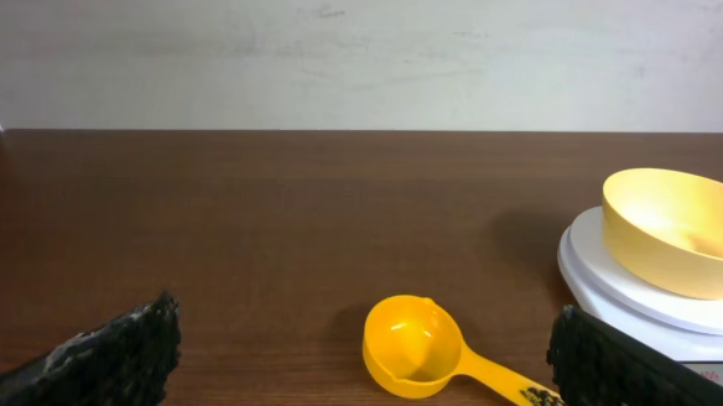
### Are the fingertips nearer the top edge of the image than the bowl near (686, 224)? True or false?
false

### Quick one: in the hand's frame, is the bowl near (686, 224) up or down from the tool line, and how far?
4.2 inches down

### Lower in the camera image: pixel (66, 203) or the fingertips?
the fingertips

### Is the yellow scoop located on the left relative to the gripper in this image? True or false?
false

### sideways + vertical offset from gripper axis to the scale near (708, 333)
8.9 inches to the right and 5.3 inches down

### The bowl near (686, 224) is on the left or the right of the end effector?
right

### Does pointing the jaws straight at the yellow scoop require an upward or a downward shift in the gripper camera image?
down

